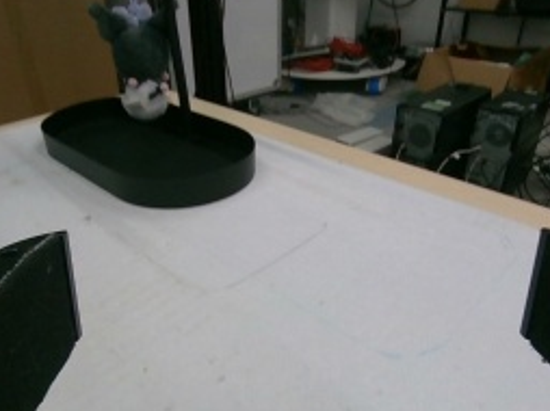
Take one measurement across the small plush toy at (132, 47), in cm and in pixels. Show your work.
Actual size ≈ 5.8 cm
Opposite edges: (114, 55), (164, 36)
Size in the image = sqrt((164 - 114)^2 + (55 - 36)^2) = 53 px
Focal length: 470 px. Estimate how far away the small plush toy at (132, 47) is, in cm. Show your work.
Depth = focal length * actual size / size in the image = 470 * 5.8 / 53 = 51.4 cm
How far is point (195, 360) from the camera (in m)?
0.28
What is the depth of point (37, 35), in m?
1.86
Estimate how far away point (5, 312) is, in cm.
6.7
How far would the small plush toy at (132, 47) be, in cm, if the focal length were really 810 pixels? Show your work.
Depth = focal length * actual size / size in the image = 810 * 5.8 / 53 = 88.6 cm
